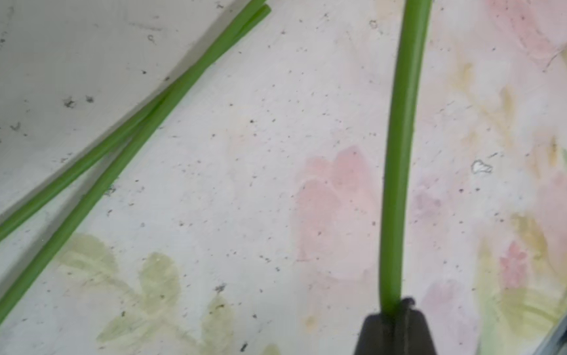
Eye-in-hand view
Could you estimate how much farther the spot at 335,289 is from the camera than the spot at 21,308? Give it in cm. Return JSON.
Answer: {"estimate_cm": 4.4}
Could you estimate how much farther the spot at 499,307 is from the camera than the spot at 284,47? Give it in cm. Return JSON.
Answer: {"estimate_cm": 7.1}
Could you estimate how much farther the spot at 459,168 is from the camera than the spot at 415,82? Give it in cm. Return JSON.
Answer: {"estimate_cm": 18.8}
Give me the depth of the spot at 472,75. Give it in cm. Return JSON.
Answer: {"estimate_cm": 25.9}
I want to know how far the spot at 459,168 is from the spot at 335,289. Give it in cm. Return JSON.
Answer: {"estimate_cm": 10.1}
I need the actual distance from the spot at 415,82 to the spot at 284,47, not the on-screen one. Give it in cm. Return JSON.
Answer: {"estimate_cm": 15.0}
